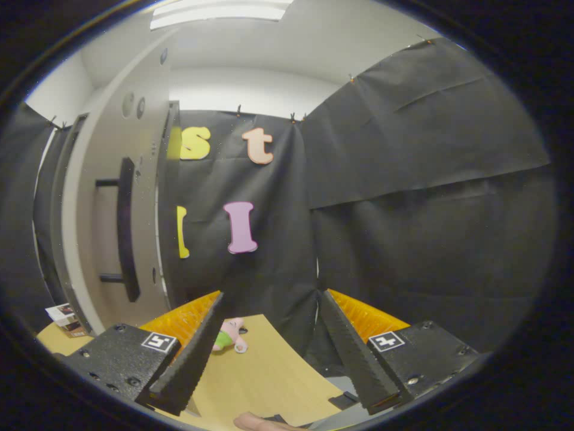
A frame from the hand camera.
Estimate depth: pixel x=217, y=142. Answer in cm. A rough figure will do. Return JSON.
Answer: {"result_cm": 105}
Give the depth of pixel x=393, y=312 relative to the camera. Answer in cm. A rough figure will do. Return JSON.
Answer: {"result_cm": 65}
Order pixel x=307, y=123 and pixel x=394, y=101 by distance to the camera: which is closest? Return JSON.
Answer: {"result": "pixel x=394, y=101"}
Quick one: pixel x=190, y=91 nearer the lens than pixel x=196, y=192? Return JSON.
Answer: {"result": false}
